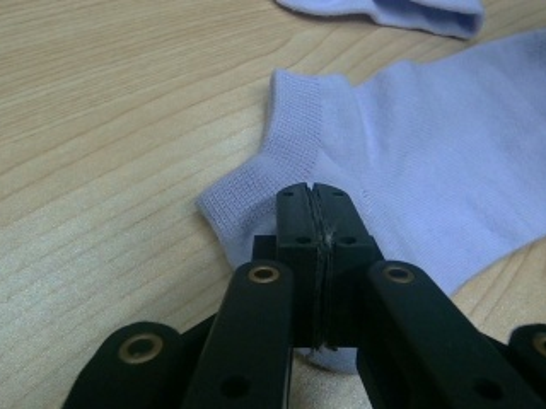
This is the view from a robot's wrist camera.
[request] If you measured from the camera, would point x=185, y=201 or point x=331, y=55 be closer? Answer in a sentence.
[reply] When point x=185, y=201 and point x=331, y=55 are compared by distance to the camera, the closer is point x=185, y=201.
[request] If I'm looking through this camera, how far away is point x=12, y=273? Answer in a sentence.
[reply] Point x=12, y=273 appears at a camera distance of 9.5 centimeters.
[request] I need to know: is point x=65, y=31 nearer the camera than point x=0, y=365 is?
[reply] no
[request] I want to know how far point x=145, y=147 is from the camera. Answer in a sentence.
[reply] The range from the camera to point x=145, y=147 is 11.8 centimeters.
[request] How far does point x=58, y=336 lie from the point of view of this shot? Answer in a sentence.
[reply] Seen from the camera, point x=58, y=336 lies at a depth of 9.0 centimeters.
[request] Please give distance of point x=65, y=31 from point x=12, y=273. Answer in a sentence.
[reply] Between point x=65, y=31 and point x=12, y=273, the distance is 9.0 centimeters.
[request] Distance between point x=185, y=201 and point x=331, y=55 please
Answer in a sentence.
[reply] Between point x=185, y=201 and point x=331, y=55, the distance is 8.9 centimeters.
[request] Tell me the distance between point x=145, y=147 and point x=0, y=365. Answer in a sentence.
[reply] Point x=0, y=365 lies at a distance from point x=145, y=147 of about 6.8 centimeters.
